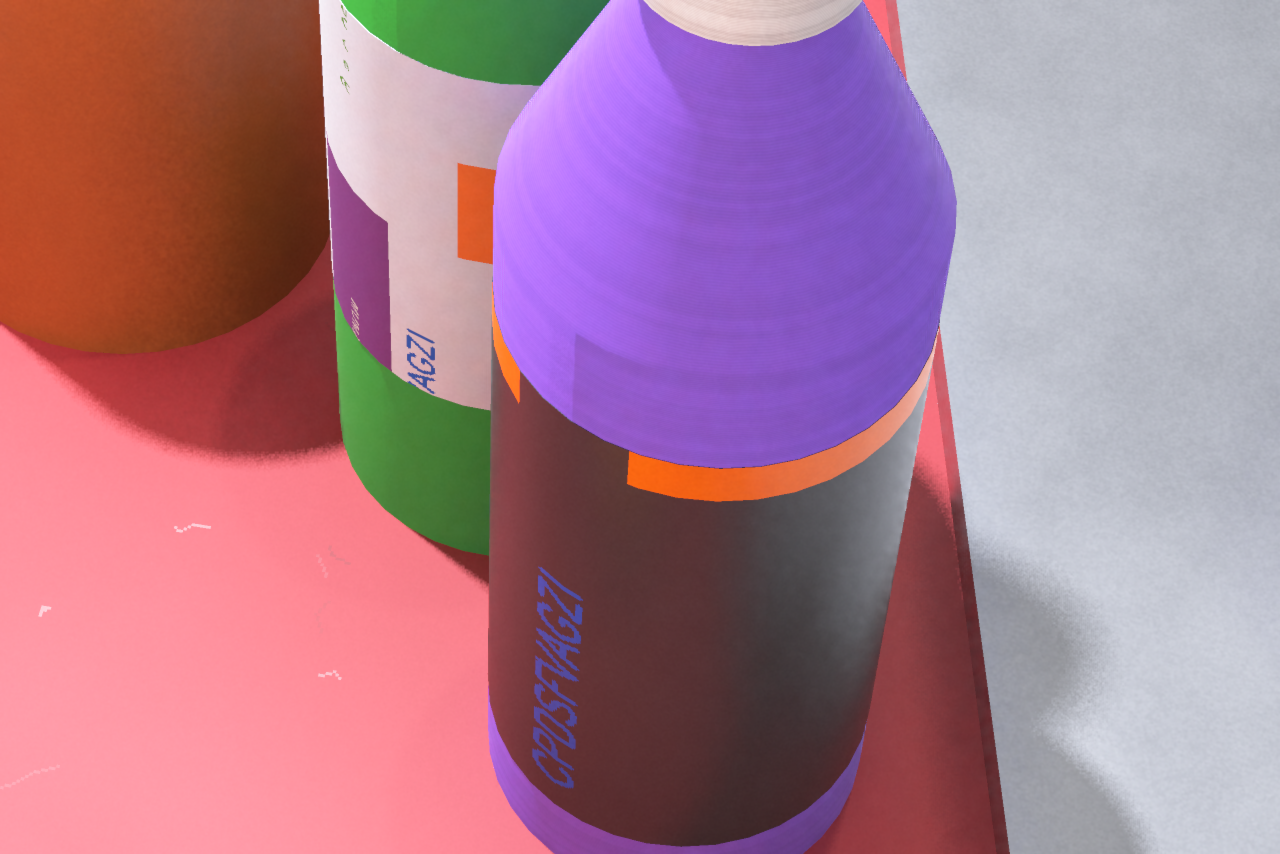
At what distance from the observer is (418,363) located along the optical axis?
52.5 cm

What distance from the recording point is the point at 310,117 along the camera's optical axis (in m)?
0.566

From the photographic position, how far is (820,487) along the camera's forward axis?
44.3cm

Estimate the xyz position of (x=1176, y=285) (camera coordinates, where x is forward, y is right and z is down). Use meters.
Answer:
(0.586, 0.092, -0.024)

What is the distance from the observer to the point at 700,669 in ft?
1.548

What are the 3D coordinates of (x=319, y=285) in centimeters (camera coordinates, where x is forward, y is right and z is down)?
(59.2, -5.6, -2.5)

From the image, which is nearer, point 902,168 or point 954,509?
point 902,168

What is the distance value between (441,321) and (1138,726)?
12.6cm

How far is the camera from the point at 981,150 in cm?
60.3

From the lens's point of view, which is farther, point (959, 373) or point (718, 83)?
point (959, 373)

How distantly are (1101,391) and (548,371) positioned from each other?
164mm

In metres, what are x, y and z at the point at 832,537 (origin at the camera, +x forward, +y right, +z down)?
(0.455, 0.026, 0.015)

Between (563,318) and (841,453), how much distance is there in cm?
4.2

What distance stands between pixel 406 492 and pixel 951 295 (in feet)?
0.332

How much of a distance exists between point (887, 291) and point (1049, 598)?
0.449 ft

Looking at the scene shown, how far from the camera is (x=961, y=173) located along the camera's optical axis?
1.967ft

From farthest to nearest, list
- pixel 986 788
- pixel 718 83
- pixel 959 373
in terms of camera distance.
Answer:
pixel 959 373
pixel 986 788
pixel 718 83

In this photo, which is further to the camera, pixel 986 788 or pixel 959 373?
pixel 959 373

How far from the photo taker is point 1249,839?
521 millimetres

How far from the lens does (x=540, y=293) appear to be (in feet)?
1.393

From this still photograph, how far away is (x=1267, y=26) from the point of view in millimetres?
624

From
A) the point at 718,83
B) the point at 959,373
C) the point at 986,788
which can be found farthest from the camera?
the point at 959,373

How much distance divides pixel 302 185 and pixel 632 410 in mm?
162
